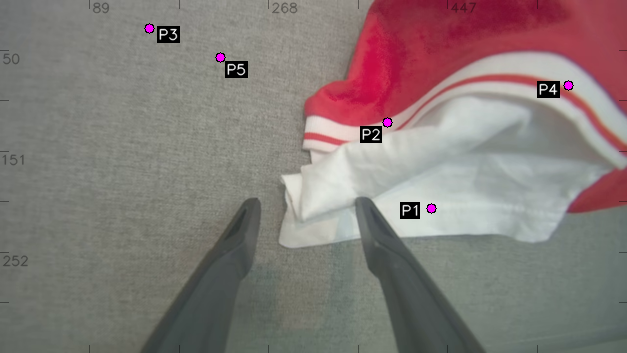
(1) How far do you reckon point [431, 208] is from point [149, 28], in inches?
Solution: About 6.5 inches
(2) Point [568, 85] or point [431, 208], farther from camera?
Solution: Point [431, 208]
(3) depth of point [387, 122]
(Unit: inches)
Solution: About 4.5 inches
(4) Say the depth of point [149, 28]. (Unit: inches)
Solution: About 4.4 inches
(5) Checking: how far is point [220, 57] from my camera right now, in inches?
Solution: About 4.6 inches
